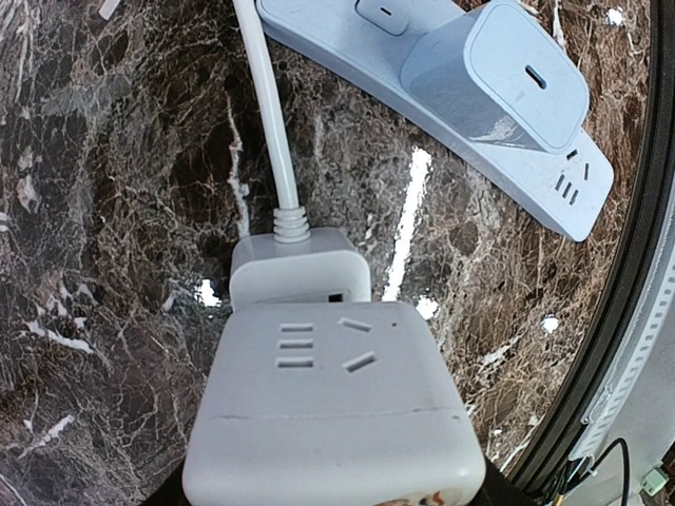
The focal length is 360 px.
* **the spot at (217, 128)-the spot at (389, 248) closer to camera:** the spot at (217, 128)
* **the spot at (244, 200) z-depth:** 13.9 cm
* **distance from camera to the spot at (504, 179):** 13.1 cm
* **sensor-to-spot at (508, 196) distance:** 15.9 cm
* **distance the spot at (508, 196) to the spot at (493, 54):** 10.4 cm
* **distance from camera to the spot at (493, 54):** 7.0 cm
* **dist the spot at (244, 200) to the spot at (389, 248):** 6.5 cm
